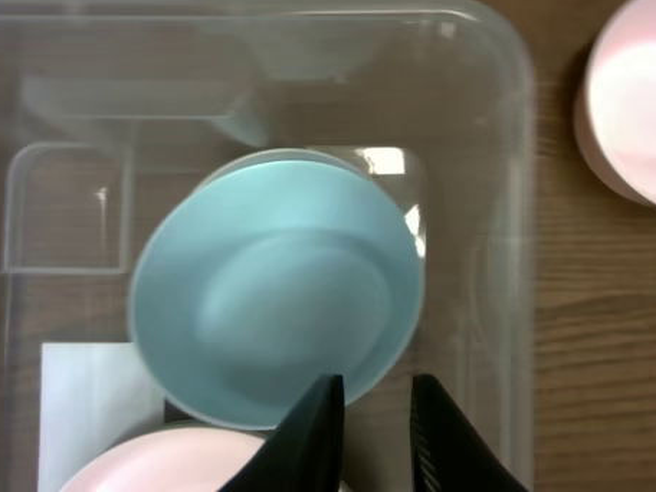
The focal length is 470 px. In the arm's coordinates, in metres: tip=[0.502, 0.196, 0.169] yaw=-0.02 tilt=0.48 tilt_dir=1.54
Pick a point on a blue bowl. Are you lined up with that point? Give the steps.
Blue bowl: pixel (278, 285)
Going straight down, the gripper lands at: (368, 320)
Offset right in the picture ≈ -0.043 m
Offset up in the picture ≈ 0.016 m
Picture right, in the arm's axes = (cos(yaw), sin(yaw)) = (cos(-0.02), sin(-0.02)) = (1.000, -0.020)
Picture up, in the arm's axes = (-sin(yaw), cos(yaw)) = (0.020, 1.000)
Move = offset right × picture right + offset up × picture up = -0.043 × (1.000, -0.020) + 0.016 × (0.020, 1.000) = (-0.043, 0.017) m
Goal = tip + move = (0.502, 0.196) + (-0.043, 0.017) = (0.459, 0.213) m
Length of the move = √((-0.043)² + 0.017²) = 0.046 m
Lined up (within 0.02 m)? 0.046 ≥ 0.02, so no
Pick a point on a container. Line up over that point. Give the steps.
Container: pixel (92, 97)
Going straight down, the gripper lands at: (368, 320)
Offset right in the picture ≈ -0.116 m
Offset up in the picture ≈ 0.096 m
Picture right, in the arm's axes = (cos(yaw), sin(yaw)) = (cos(-0.02), sin(-0.02)) = (1.000, -0.020)
Picture up, in the arm's axes = (-sin(yaw), cos(yaw)) = (0.020, 1.000)
Move = offset right × picture right + offset up × picture up = -0.116 × (1.000, -0.020) + 0.096 × (0.020, 1.000) = (-0.114, 0.098) m
Goal = tip + move = (0.502, 0.196) + (-0.114, 0.098) = (0.388, 0.294) m
Length of the move = √((-0.114)² + 0.098²) = 0.150 m
Lined up before the move (within 0.02 m)? 0.150 ≥ 0.02, so no
